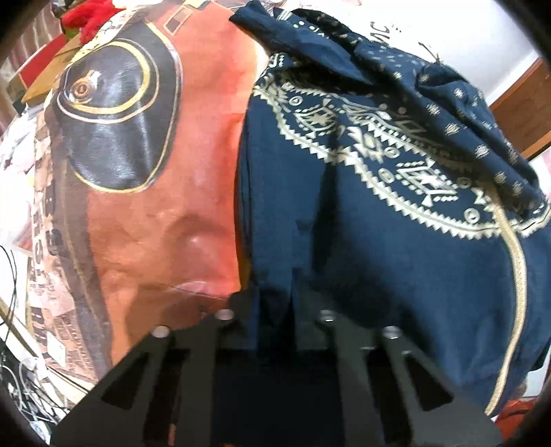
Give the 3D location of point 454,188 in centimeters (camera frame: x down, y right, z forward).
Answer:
(-2.2, 12.2, 10.6)

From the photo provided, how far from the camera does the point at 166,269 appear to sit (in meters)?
0.098

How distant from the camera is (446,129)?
0.104 metres

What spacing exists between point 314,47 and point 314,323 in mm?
222

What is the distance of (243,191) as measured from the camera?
0.362 ft

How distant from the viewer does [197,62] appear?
0.109m

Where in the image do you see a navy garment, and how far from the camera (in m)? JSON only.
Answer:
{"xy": [378, 240], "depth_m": 0.095}

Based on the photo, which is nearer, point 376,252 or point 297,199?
point 376,252

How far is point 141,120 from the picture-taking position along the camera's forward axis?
8.9cm

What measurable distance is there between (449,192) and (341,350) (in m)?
0.123

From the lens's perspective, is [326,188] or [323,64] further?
[323,64]

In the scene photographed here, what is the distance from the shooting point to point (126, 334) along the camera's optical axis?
0.087m

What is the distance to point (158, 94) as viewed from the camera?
9.4 cm

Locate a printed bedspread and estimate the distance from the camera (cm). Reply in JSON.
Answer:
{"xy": [155, 206], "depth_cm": 9.6}

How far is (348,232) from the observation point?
0.102 metres

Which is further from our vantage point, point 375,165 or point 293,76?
point 293,76

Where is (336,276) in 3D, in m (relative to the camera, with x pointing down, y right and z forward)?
(0.028, 0.031, 0.103)

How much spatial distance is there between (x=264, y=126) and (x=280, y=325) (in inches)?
4.53

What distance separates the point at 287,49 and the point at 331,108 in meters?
0.079
